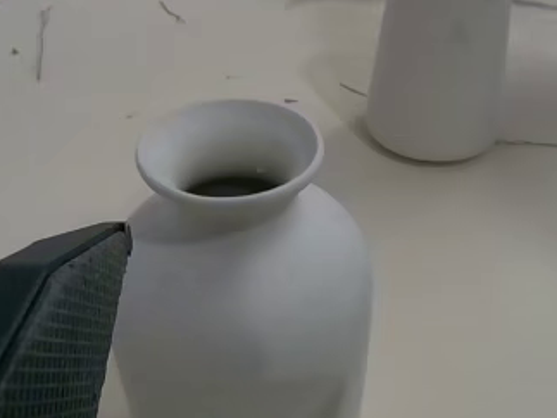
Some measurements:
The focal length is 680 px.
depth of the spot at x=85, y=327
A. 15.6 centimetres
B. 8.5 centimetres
B.
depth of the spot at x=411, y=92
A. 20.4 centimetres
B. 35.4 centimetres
B.
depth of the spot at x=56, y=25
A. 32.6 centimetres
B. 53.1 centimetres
B.
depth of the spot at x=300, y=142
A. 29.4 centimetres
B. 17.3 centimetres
B.
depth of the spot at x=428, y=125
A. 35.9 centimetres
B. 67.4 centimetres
A.
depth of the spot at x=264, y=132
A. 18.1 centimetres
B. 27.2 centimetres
A.
